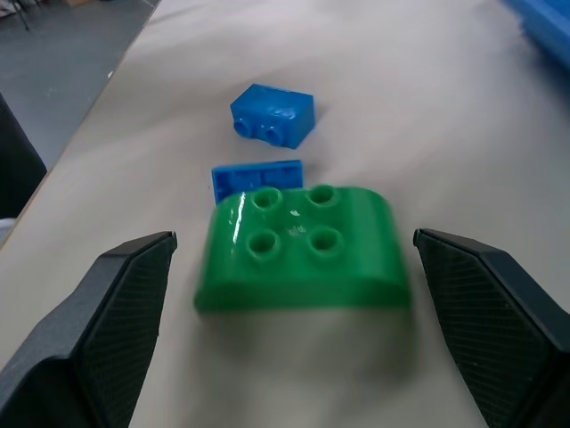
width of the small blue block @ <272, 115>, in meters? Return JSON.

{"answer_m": 0.024}

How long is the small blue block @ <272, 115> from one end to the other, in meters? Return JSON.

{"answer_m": 0.036}

